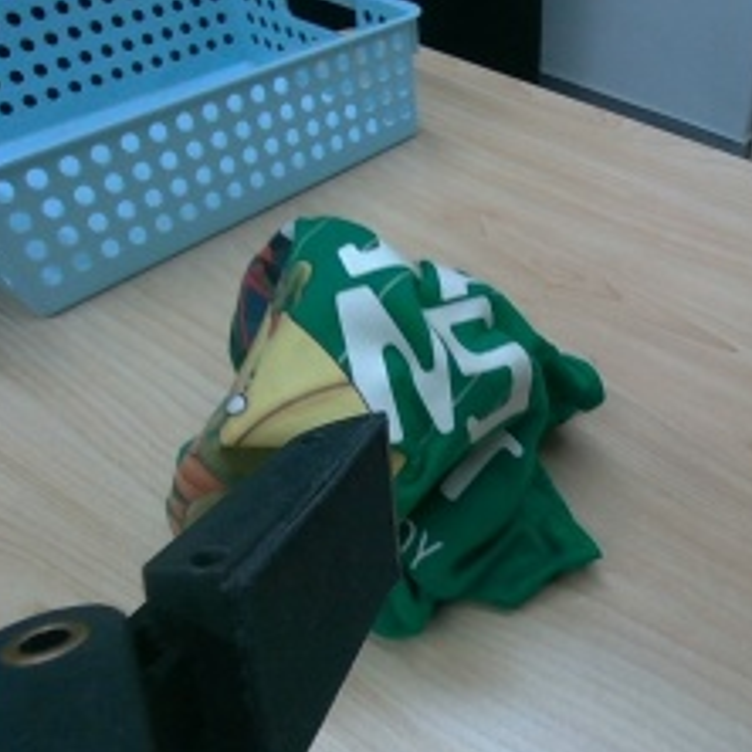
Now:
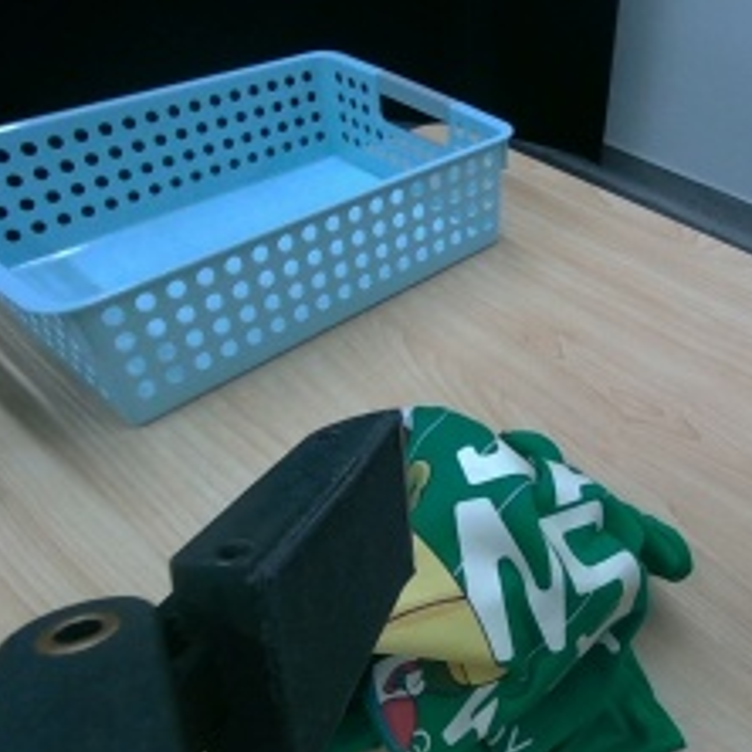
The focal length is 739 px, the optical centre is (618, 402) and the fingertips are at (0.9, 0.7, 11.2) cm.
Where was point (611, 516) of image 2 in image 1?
[501, 315]
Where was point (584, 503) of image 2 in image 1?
[470, 298]
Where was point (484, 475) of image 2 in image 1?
[364, 268]
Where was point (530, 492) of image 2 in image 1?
[411, 283]
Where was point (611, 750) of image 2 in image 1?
[530, 566]
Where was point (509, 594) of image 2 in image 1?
[396, 379]
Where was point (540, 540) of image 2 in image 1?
[421, 323]
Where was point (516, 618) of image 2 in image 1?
[404, 402]
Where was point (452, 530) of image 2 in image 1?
[334, 319]
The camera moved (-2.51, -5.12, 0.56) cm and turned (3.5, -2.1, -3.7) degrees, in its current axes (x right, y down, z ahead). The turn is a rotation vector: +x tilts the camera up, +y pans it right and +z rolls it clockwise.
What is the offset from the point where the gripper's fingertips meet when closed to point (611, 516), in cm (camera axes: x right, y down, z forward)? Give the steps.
In image 1: (501, 315)
Lens distortion: small
With the camera's turn undone = (501, 315) rotated by (-3.5, 2.1, 3.7) degrees = (534, 354)
Shift in y = 354 - 516 = -162 px
Pixels from centre = 354 - 402 = -48 px
Depth = (focal length * move down - pixels from centre * move ahead) / shift = (739 * (-5.12) - (-48) * 0.56) / (-162) = (-3783.68 - (-26.88)) / (-162) = -3756.8 / (-162) = 23.2 cm
Right of the camera = (x - centre x) * depth / focal length = (611 - 618) * 23.2 / 739 = -0.2 cm
Down from the camera = (y - centre y) * depth / focal length = (516 - 402) * 23.2 / 739 = 3.6 cm
From the fingertips = (right, down, depth) - fingertips = (-0.2, 3.6, 23.2) - (0.9, 0.7, 11.2) = (-1.1, 2.9, 12.0) cm
Would closing now pinch that exact spot? no
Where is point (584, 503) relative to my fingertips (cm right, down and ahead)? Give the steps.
In image 1: (470, 298)
Lens distortion: small
With the camera's turn undone = (470, 298) rotated by (-3.5, 2.1, 3.7) degrees = (504, 336)
Shift in y = 336 - 503 = -167 px
Pixels from centre = 336 - 402 = -66 px
Depth = (focal length * move down - pixels from centre * move ahead) / shift = (739 * (-5.12) - (-66) * 0.56) / (-167) = (-3783.68 - (-36.96)) / (-167) = -3746.72 / (-167) = 22.4 cm
Right of the camera = (x - centre x) * depth / focal length = (584 - 618) * 22.4 / 739 = -1.0 cm
Down from the camera = (y - centre y) * depth / focal length = (503 - 402) * 22.4 / 739 = 3.1 cm
From the fingertips = (right, down, depth) - fingertips = (-1.0, 3.1, 22.4) - (0.9, 0.7, 11.2) = (-1.9, 2.4, 11.2) cm
Would closing now pinch that exact spot? no
